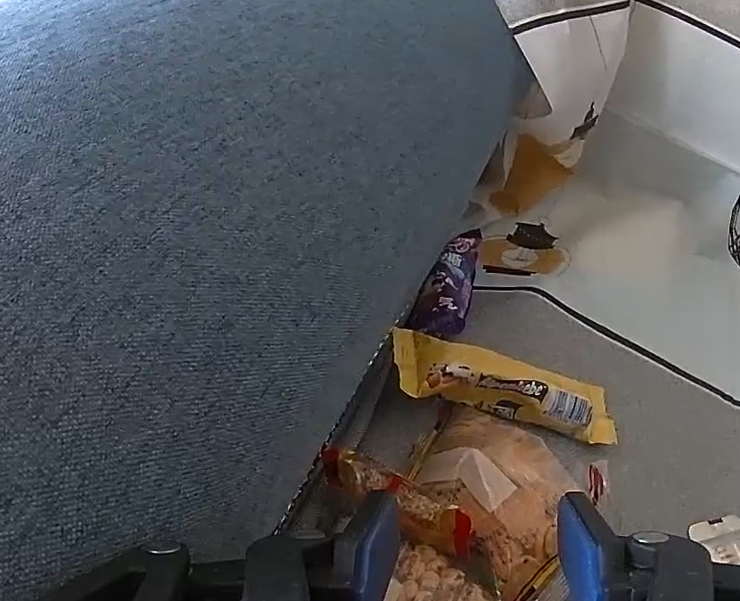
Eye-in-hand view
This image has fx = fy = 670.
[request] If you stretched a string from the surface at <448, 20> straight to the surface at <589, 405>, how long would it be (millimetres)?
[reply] 203 mm
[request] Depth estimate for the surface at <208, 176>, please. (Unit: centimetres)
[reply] 15.7 cm
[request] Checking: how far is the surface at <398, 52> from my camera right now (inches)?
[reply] 9.9 in
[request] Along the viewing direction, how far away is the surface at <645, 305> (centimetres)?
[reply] 40.8 cm
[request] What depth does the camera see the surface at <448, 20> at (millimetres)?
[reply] 301 mm
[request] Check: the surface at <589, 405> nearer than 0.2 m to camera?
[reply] Nope
